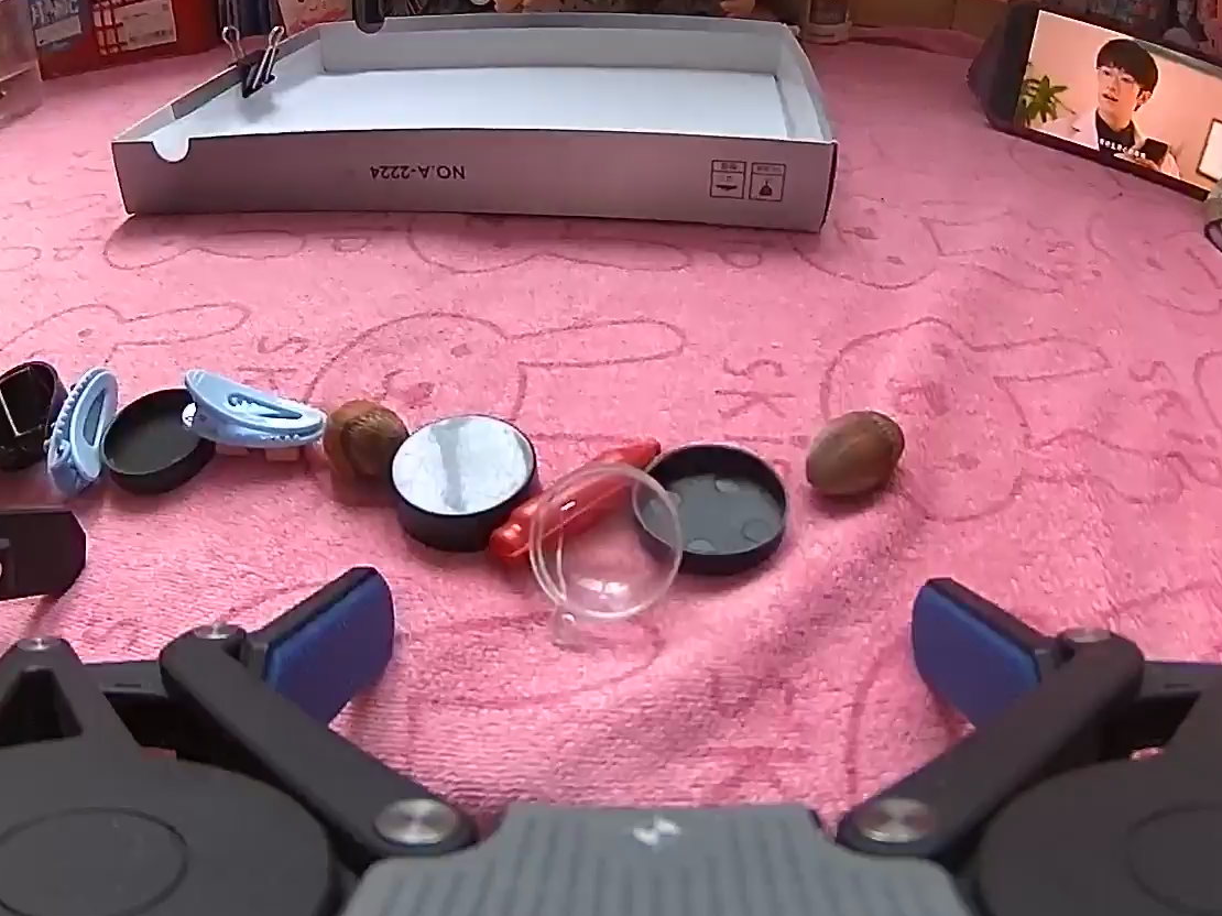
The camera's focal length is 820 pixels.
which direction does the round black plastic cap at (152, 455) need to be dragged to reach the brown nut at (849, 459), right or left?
Right
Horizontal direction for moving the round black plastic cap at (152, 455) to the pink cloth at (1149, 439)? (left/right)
Right
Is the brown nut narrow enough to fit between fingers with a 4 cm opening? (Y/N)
Y
